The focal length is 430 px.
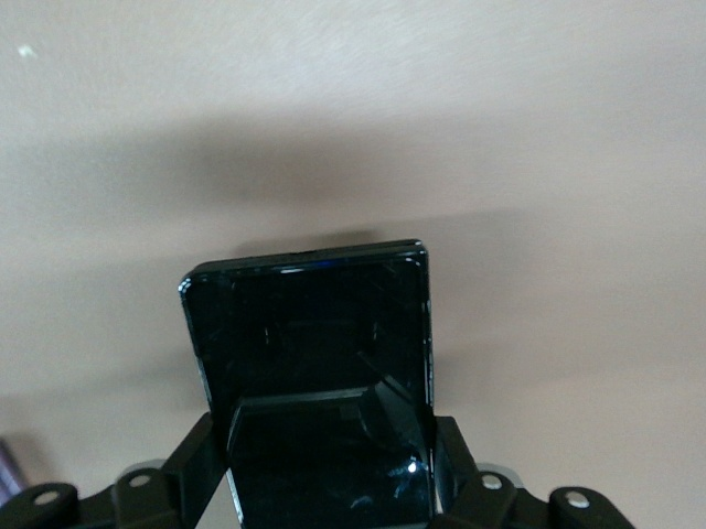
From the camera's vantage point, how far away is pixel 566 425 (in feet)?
0.67

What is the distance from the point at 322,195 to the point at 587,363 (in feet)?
0.46

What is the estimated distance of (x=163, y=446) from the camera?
0.620 ft

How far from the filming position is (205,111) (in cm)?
14.0

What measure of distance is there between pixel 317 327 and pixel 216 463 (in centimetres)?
6.5

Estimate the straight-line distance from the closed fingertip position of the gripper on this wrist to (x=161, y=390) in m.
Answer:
0.07

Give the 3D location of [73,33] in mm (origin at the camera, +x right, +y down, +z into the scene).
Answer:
(-86, -72, 129)

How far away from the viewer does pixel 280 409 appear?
129 millimetres

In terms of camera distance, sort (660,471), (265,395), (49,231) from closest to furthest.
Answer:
(265,395)
(49,231)
(660,471)

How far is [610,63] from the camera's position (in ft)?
0.48

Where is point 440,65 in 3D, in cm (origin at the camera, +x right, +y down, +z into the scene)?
(2.8, -6.8, 14.1)

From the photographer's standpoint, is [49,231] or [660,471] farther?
[660,471]

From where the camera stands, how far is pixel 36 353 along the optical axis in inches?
6.60

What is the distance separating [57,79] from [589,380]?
238mm

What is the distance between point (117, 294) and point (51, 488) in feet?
0.24

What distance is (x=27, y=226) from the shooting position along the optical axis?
149 millimetres

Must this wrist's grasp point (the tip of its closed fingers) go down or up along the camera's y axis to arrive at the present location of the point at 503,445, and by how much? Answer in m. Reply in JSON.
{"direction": "down", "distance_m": 0.023}

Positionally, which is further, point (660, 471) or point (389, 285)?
point (660, 471)

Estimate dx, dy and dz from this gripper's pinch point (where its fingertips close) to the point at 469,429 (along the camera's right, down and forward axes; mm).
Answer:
(63, 13, 36)

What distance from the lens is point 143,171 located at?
0.15 metres

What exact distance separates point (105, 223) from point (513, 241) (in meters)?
0.15

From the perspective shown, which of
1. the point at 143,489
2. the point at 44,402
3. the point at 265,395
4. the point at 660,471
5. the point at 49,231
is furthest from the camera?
the point at 660,471

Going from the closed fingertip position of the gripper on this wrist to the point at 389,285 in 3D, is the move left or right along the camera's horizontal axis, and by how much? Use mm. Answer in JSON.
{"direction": "right", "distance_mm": 20}

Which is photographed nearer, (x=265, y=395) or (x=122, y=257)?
(x=265, y=395)

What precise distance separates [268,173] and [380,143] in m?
0.04

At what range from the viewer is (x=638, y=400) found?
20.3 centimetres

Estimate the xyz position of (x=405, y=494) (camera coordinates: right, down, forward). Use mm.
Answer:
(16, 74, 139)
